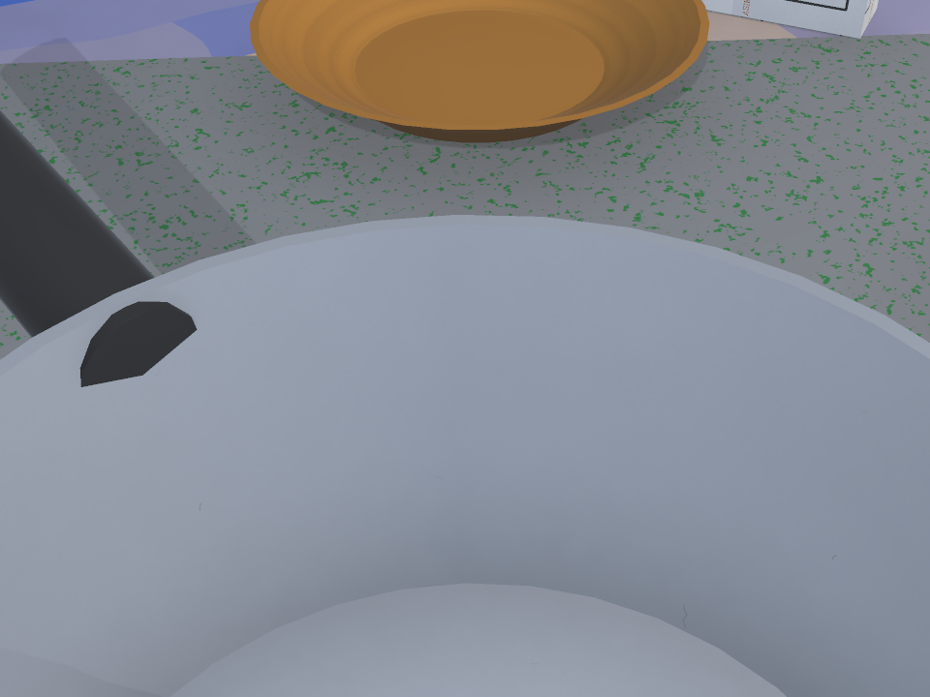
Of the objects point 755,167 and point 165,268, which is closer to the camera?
point 165,268

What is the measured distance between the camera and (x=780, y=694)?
9.74 inches

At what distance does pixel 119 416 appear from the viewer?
208 millimetres

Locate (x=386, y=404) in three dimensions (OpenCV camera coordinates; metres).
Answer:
(-0.015, 0.010, 0.236)

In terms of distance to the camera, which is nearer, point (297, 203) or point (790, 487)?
point (790, 487)

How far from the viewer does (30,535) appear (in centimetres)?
20.1

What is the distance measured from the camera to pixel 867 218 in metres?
0.380

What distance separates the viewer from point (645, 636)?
258 millimetres

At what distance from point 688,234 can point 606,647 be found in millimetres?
156

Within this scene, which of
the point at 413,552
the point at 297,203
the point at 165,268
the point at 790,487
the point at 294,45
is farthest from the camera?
the point at 294,45

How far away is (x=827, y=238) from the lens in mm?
372

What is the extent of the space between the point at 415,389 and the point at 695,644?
0.080 metres

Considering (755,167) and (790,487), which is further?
(755,167)

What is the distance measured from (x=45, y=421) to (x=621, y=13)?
325 mm

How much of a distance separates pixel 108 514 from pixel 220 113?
0.246m

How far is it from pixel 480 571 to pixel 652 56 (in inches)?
9.10

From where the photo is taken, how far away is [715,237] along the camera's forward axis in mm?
374

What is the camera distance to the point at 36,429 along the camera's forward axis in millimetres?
195

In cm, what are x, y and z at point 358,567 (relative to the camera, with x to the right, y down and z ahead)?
(-2.2, 4.5, 26.1)

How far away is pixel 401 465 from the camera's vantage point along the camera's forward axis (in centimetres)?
24.6

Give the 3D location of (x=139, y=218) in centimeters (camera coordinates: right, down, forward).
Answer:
(-10.0, -4.0, 38.6)

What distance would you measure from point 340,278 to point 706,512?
0.082m

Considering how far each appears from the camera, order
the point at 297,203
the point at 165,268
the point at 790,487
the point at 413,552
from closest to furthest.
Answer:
the point at 790,487
the point at 413,552
the point at 165,268
the point at 297,203
